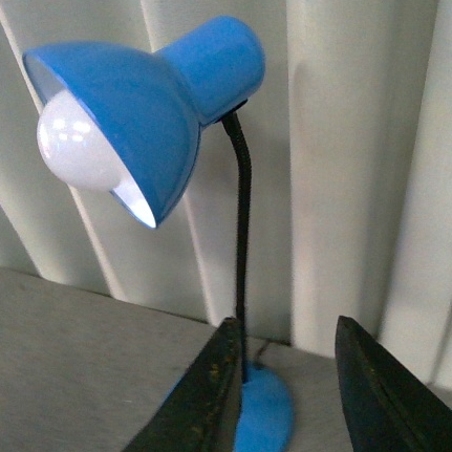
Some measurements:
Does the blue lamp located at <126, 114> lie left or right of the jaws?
left

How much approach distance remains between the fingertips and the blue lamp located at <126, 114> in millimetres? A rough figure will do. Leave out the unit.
100

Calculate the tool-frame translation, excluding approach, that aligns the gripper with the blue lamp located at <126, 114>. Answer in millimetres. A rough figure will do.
58 left, 26 up

